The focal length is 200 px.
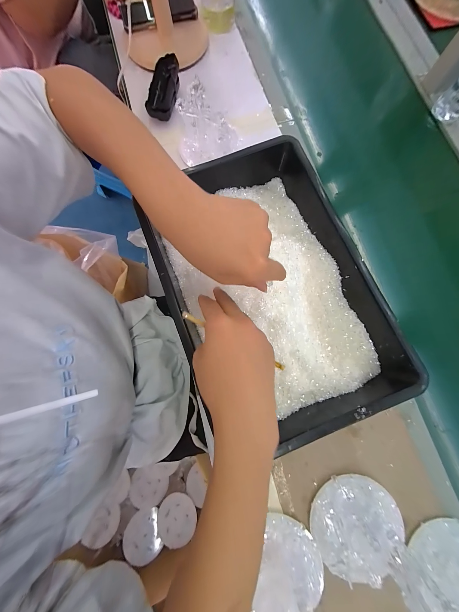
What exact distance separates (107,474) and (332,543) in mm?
699

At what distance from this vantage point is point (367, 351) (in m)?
0.306

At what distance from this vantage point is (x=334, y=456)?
1.053 feet

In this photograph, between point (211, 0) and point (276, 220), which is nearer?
point (276, 220)

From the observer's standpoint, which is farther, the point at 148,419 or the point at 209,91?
the point at 209,91

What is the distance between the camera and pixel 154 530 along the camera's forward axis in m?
0.668

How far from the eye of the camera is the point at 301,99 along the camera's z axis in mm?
908

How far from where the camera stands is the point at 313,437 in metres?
0.242

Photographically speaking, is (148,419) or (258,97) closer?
(148,419)

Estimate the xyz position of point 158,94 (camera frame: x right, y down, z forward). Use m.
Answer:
(-0.149, -0.441, 0.424)

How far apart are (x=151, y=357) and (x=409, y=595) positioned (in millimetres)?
460

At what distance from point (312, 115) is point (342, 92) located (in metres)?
0.125

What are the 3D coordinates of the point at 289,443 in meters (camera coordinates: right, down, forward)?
(0.071, 0.163, 0.241)

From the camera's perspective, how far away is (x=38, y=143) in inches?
8.21

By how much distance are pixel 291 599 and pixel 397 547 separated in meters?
0.152

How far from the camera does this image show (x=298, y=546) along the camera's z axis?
0.912 feet

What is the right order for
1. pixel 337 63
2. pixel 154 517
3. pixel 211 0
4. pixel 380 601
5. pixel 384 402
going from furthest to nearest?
pixel 337 63, pixel 154 517, pixel 211 0, pixel 380 601, pixel 384 402

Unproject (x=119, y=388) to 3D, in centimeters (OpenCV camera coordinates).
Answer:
(-16.2, 12.2, 29.8)

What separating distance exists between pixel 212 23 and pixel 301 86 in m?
0.621

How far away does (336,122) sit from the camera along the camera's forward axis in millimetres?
863

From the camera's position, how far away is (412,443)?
0.323 meters

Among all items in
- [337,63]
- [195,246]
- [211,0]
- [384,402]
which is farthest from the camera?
[337,63]

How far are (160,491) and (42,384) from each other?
0.766 meters
